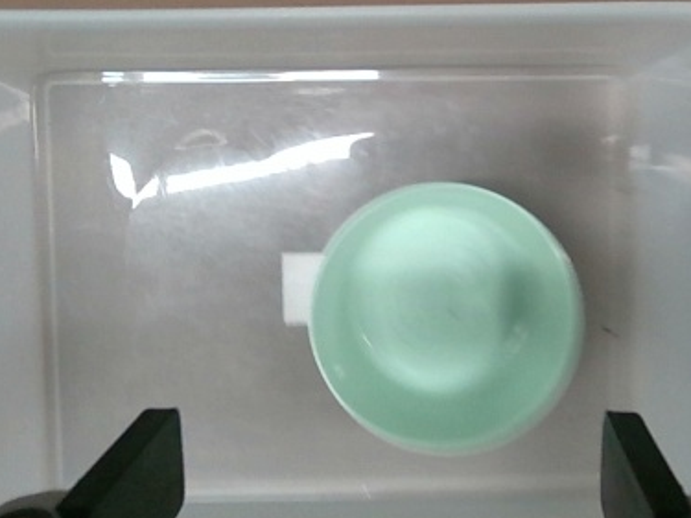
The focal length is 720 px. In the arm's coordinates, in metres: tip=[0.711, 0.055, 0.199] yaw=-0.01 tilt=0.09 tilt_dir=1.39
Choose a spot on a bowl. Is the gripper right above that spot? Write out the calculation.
Bowl: pixel (446, 317)
Where the gripper would land: (412, 307)
Offset right in the picture ~ 0.017 m
Offset up in the picture ~ -0.006 m
Picture right, in the arm's axes = (cos(yaw), sin(yaw)) = (cos(-0.01), sin(-0.01)) = (1.000, -0.010)
Picture up, in the arm's axes = (-sin(yaw), cos(yaw)) = (0.010, 1.000)
Move = offset right * picture right + offset up * picture up = 0.017 * (1.000, -0.010) + (-0.006) * (0.010, 1.000) = (0.017, -0.006) m
Goal = tip + move = (0.711, 0.055) + (0.017, -0.006) = (0.728, 0.049) m
Length of the move = sqrt(0.017**2 + (-0.006)**2) = 0.018 m
Lined up (within 0.02 m)? 0.018 < 0.02, so yes
